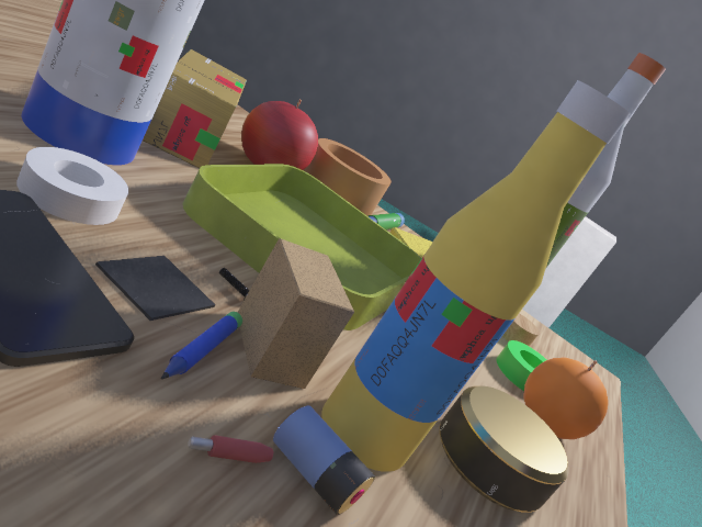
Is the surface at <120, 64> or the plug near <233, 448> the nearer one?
The plug near <233, 448>
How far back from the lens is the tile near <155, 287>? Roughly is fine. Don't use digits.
Three hundred eighty-nine millimetres
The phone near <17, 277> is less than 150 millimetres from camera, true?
No
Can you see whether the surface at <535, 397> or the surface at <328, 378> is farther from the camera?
The surface at <535, 397>
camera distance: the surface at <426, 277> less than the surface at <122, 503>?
No
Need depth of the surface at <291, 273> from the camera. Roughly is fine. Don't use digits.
Three hundred sixty-one millimetres
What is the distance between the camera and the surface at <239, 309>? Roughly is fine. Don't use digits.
Four hundred thirteen millimetres
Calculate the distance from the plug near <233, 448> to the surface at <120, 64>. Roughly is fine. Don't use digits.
Three hundred four millimetres
